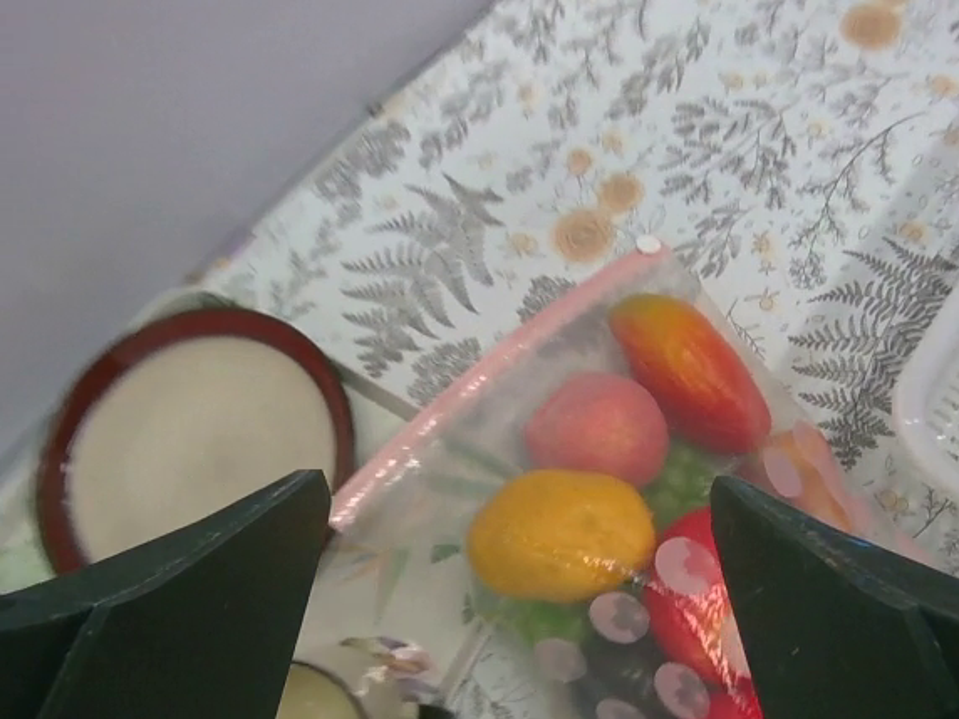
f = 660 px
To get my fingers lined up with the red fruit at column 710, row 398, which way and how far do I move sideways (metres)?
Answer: 0.101 metres right, roughly.
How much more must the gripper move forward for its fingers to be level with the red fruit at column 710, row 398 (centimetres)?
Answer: 15.1 centimetres in the pointing direction.
